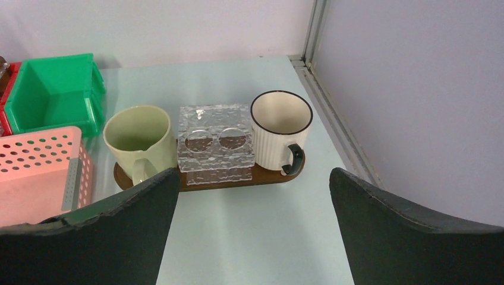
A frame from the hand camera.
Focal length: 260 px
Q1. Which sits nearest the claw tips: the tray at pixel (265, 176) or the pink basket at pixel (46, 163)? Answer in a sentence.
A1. Of the tray at pixel (265, 176) and the pink basket, the one the claw is nearest to is the tray.

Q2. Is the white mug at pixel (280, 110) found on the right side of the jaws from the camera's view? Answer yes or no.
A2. Yes.

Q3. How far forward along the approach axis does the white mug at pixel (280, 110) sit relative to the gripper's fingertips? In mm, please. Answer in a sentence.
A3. The remaining forward travel before the fingers are even with the white mug at pixel (280, 110) is 209mm.

